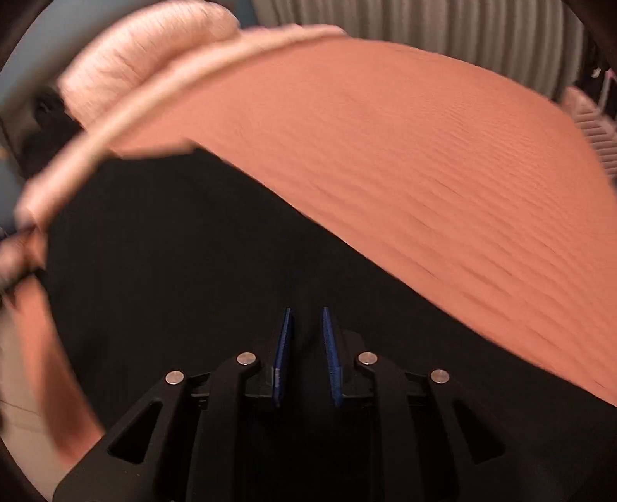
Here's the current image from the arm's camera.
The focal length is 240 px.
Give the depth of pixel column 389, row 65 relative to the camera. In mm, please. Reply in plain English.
Approximately 380mm.
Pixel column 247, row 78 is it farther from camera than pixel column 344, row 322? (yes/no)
yes
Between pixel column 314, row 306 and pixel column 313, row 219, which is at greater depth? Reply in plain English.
It would be pixel column 313, row 219.
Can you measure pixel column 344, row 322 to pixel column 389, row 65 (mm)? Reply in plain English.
roughly 532mm
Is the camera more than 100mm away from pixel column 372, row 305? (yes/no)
yes
